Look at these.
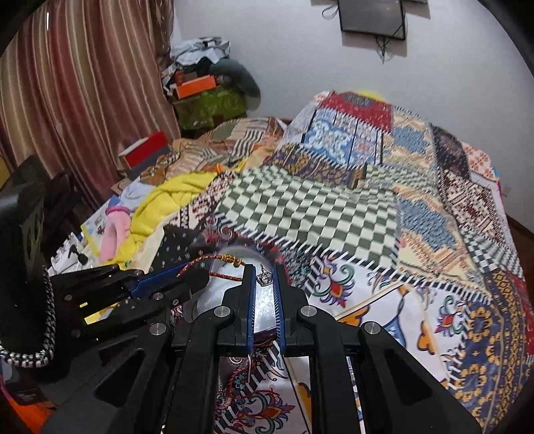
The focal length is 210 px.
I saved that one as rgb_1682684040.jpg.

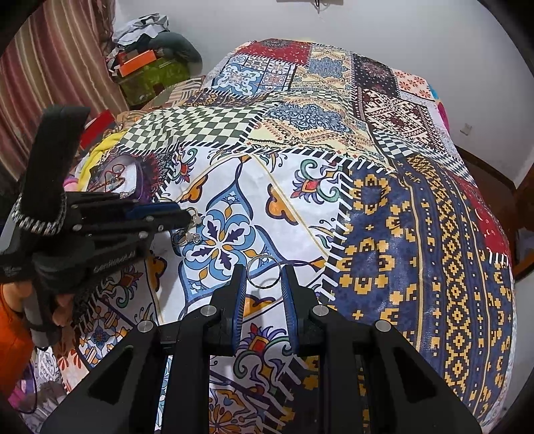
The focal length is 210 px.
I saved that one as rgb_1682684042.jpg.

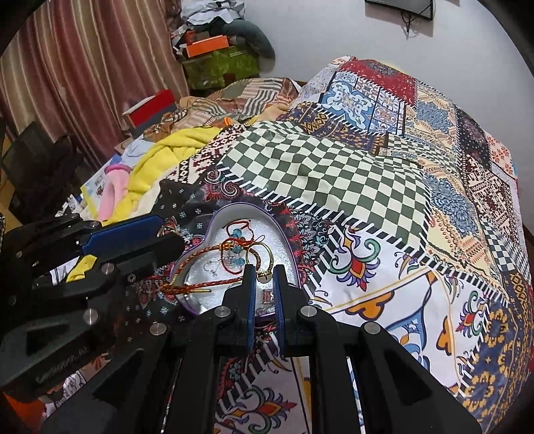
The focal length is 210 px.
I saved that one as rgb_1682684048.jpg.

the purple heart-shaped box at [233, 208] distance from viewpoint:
0.17 metres.
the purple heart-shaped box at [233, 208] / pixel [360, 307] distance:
0.14 metres.
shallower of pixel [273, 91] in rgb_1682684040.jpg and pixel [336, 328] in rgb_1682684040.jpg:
Pixel [336, 328] in rgb_1682684040.jpg.
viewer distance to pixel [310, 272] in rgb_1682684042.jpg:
0.15 metres.
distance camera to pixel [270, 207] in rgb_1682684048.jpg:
0.21 metres.
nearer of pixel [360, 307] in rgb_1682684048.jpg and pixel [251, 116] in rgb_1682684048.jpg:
Pixel [360, 307] in rgb_1682684048.jpg.
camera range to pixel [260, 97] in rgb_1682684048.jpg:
0.80 metres.
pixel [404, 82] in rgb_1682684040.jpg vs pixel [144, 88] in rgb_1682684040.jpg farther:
Pixel [144, 88] in rgb_1682684040.jpg.
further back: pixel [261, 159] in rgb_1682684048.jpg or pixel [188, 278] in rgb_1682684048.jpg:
Pixel [261, 159] in rgb_1682684048.jpg.
